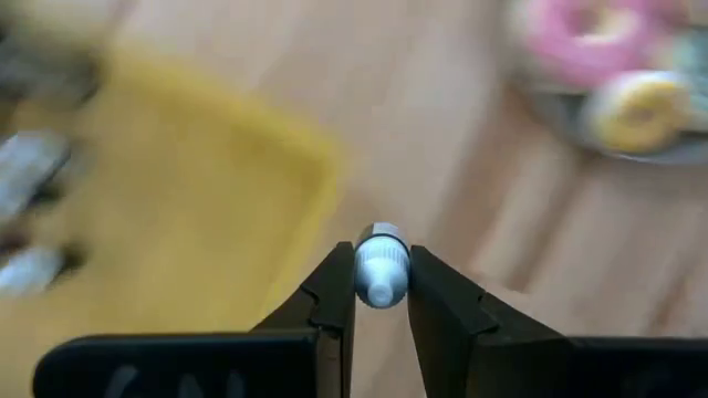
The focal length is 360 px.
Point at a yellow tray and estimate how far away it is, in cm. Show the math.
Location: (195, 208)
Opposite edges: (32, 221), (311, 243)
Span in the image = √((311 - 32)² + (243 - 221)²) = 280 px
Real span ≈ 17.2 cm
Distance = focal length · real span / span in the image = 360 · 17.2 / 280 = 22.1 cm
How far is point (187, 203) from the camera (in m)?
0.223
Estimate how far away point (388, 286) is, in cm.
9.0
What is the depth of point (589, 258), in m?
0.244
